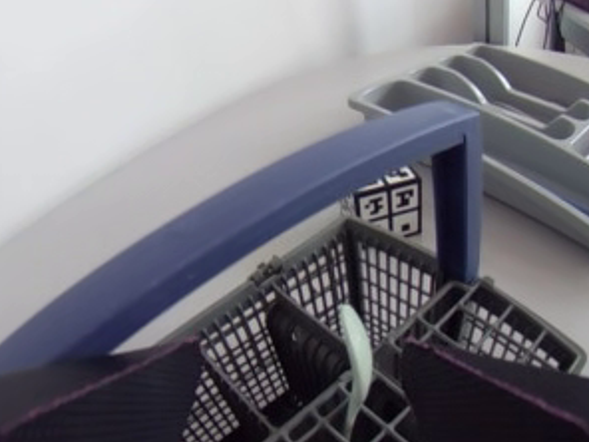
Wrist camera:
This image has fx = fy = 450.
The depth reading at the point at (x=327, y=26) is 80.7 centimeters.
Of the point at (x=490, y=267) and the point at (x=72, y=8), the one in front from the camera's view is the point at (x=490, y=267).
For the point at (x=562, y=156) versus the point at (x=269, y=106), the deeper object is the point at (x=269, y=106).
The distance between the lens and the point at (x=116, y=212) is 52.2 centimeters.
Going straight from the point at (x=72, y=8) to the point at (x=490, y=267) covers 57.0 centimeters.
